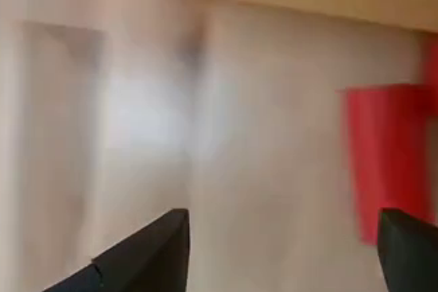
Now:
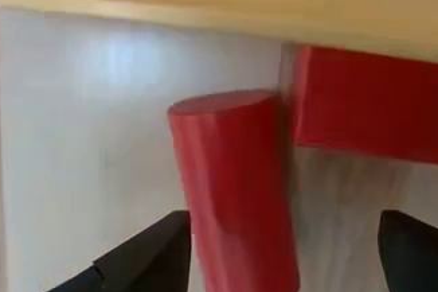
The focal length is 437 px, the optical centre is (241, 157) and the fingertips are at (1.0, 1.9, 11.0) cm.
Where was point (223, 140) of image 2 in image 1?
[387, 118]
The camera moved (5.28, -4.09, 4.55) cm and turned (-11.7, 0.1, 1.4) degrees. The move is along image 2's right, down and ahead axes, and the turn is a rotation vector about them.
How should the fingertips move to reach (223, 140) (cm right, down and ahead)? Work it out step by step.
In image 1: (387, 118)
Lens distortion: small
Corrected for the turn = (387, 118) rotated by (11.7, -0.1, -1.4) degrees = (390, 21)
Parallax in x = 390 − 223 = 167 px
Pixels from centre = 390 − 241 = 149 px
Depth = (focal length × move right − pixels from centre × move ahead) / parallax = (437 × 5.28 − 149 × 4.55) / 167 = (2307.36 − 677.95) / 167 = 1629.41 / 167 = 9.8 cm
Right of the camera = (x − centre x) × depth / focal length = (223 − 241) × 9.8 / 437 = -0.4 cm
Down from the camera = (y − centre y) × depth / focal length = (140 − 157) × 9.8 / 437 = -0.4 cm
From the fingertips = (right, down, depth) − fingertips = (-0.4, -0.4, 9.8) − (1.0, 1.9, 11.0) = (-1.4, -2.3, -1.2) cm
Would closing now pinch that exact spot? no
